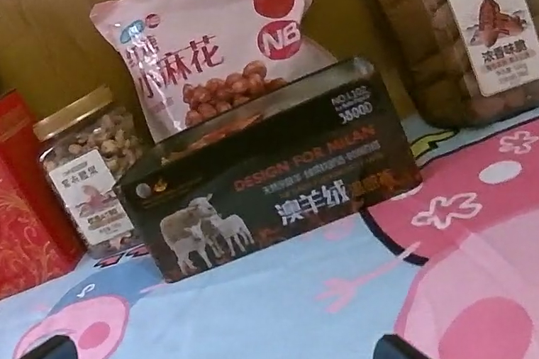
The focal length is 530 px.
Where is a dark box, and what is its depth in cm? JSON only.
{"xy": [317, 150], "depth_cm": 33.5}
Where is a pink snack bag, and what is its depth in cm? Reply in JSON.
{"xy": [215, 38], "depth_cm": 46.6}
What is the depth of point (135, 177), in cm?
36.6
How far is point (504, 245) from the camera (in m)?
0.234
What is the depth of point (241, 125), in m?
0.354
